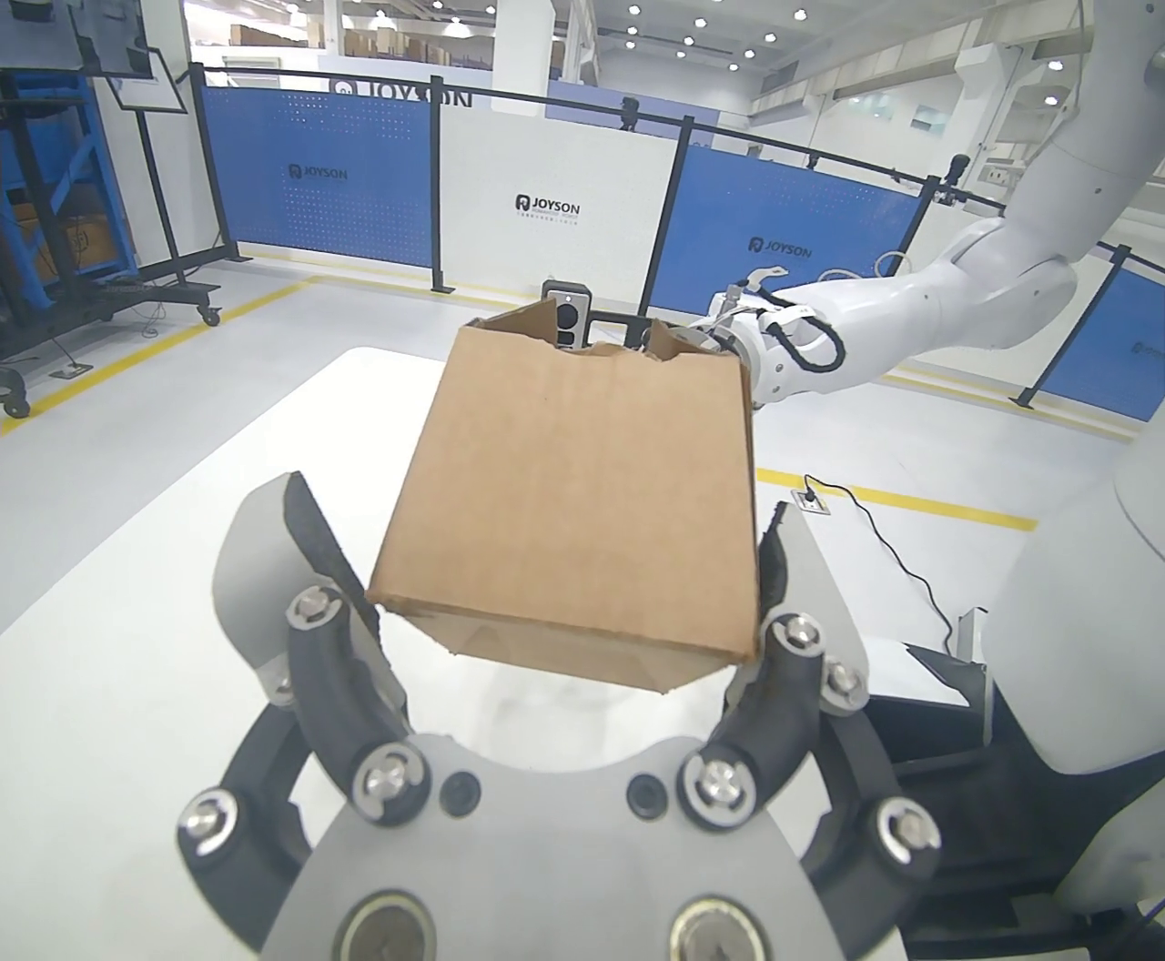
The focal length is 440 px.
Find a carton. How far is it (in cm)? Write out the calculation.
Position in the image: (582, 491)
Edge pixels: (400, 491), (754, 529)
Size in the image = sqrt((754 - 400)**2 + (529 - 491)**2) = 356 px
Real size ~ 8.3 cm
Distance from the camera = focal length * real size / size in the image = 440 * 8.3 / 356 = 10.3 cm
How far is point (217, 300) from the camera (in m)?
2.321
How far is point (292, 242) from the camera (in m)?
2.896
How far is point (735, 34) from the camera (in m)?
4.579
